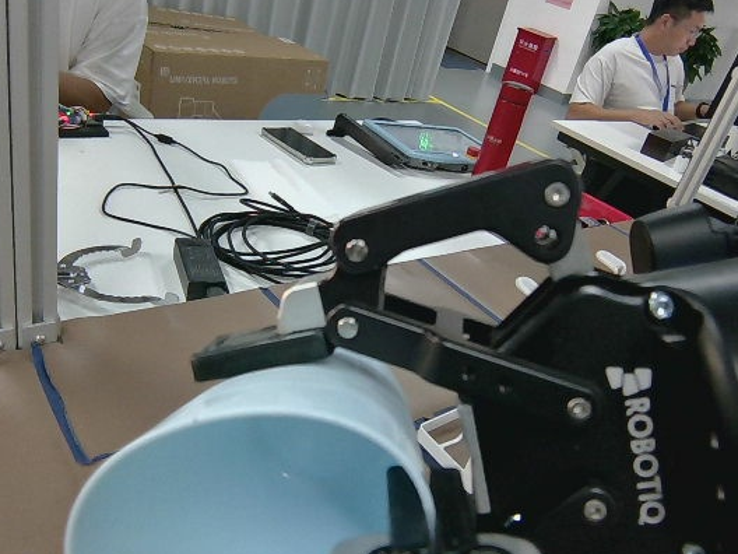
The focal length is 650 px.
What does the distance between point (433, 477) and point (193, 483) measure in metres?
0.069

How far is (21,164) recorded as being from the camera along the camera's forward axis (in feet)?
1.493

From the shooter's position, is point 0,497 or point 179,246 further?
point 179,246

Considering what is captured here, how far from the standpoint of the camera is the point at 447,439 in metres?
0.564

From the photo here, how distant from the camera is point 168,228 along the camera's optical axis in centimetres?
91.2

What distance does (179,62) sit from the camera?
2.703 meters

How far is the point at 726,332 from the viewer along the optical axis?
0.136 m

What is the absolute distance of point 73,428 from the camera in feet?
1.580

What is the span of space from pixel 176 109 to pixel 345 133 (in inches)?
63.99

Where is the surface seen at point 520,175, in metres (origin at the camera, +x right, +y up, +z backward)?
(0.035, 0.023, -0.148)

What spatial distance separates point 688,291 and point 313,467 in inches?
4.42

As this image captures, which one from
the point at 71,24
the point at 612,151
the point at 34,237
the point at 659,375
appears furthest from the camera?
the point at 612,151

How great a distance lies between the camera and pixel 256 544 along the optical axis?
0.602 ft

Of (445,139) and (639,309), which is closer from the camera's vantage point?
(639,309)

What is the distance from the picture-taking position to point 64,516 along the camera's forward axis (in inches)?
16.56

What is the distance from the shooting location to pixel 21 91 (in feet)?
1.411

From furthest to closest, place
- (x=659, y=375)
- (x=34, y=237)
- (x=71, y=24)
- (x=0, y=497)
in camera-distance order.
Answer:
(x=71, y=24), (x=34, y=237), (x=0, y=497), (x=659, y=375)

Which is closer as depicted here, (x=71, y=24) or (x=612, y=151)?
(x=71, y=24)

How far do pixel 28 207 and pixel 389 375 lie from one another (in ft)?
1.292

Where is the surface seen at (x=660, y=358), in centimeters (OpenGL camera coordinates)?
(6.7, -1.9, -14.7)

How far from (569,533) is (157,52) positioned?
2798 millimetres

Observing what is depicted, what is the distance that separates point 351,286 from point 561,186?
55 mm

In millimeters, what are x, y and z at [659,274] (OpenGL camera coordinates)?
(70, 1, -155)
